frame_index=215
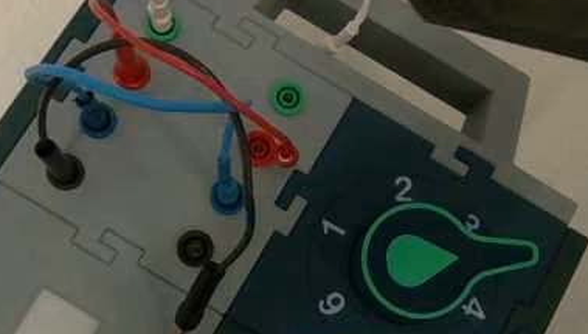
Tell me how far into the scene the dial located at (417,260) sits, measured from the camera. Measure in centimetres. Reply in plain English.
Relative to the camera, the dial located at (417,260) sits at a depth of 23.6 cm.
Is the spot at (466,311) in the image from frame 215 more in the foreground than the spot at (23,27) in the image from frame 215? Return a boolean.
True
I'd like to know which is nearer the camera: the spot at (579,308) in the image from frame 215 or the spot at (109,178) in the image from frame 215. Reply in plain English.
Between the spot at (579,308) in the image from frame 215 and the spot at (109,178) in the image from frame 215, the one closer to the camera is the spot at (109,178) in the image from frame 215.
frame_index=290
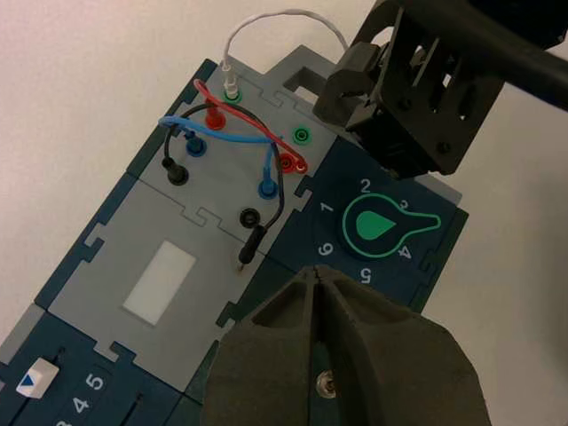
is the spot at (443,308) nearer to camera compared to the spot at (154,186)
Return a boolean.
False
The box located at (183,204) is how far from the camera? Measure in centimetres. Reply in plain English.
The box located at (183,204) appears at a camera distance of 25.8 cm.
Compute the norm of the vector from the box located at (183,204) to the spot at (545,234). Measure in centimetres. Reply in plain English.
The vector from the box located at (183,204) to the spot at (545,234) has a length of 33.8 cm.
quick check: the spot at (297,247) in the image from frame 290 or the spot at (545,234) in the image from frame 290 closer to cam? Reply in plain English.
Between the spot at (297,247) in the image from frame 290 and the spot at (545,234) in the image from frame 290, the one more in the foreground is the spot at (297,247) in the image from frame 290.
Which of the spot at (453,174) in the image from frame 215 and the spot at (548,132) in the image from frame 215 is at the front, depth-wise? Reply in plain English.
When the spot at (453,174) in the image from frame 215 and the spot at (548,132) in the image from frame 215 are compared by distance to the camera, the closer is the spot at (453,174) in the image from frame 215.
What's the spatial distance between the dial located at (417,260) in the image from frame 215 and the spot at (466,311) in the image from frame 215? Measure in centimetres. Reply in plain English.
The 3D distance between the dial located at (417,260) in the image from frame 215 and the spot at (466,311) in the image from frame 215 comes to 3.6 cm.
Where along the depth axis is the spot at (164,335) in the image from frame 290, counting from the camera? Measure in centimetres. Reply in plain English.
The range from the camera to the spot at (164,335) in the image from frame 290 is 24.3 cm.
